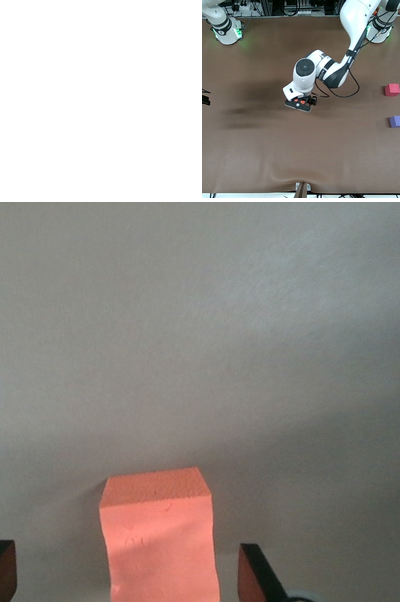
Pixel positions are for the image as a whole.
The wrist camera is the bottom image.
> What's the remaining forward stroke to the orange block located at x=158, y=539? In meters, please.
Something like 0.031 m.
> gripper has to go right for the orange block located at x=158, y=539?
Yes
